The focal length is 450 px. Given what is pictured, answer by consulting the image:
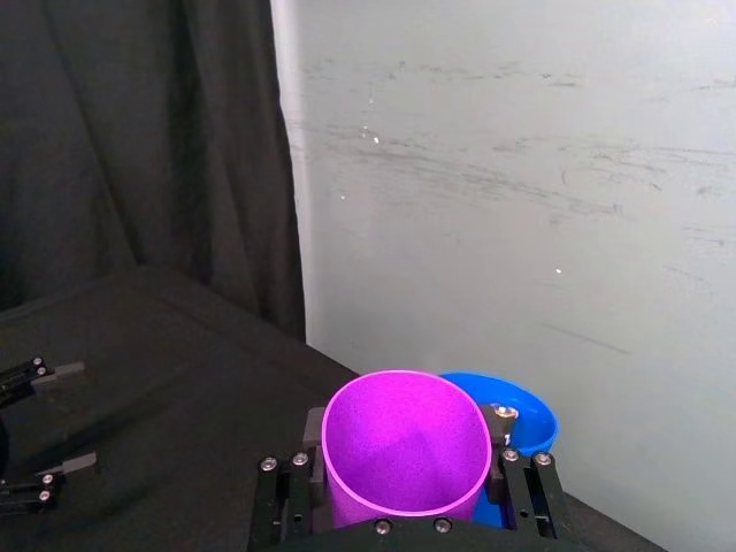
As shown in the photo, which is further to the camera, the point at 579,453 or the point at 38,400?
the point at 579,453

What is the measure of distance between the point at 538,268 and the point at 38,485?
1.906ft

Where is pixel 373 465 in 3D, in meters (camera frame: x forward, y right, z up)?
(0.168, 0.002, -0.070)

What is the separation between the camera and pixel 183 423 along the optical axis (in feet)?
1.465

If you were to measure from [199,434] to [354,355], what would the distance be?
0.586 m

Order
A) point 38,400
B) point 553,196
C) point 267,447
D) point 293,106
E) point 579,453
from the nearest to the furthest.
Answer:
point 267,447 < point 38,400 < point 553,196 < point 579,453 < point 293,106

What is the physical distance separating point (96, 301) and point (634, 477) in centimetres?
83.0

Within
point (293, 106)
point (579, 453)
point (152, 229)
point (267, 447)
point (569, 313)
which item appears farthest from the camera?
point (293, 106)

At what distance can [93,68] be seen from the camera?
625mm

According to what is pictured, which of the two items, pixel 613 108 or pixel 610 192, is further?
pixel 610 192

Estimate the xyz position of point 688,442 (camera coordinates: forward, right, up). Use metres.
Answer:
(0.580, 0.415, -0.214)

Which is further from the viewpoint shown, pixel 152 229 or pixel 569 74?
pixel 152 229

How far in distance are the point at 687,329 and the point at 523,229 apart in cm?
22.6

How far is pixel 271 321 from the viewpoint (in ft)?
3.155

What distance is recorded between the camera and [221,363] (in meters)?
0.530

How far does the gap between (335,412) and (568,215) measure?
20.15 inches

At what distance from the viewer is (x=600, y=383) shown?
2.070 feet

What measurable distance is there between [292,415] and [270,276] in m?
0.494

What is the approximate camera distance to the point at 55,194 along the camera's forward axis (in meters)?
0.654

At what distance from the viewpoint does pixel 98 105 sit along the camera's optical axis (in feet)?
2.118

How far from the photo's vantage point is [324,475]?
138 mm

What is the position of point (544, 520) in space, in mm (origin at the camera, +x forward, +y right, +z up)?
(123, 49, -67)

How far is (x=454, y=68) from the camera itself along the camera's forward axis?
599 mm
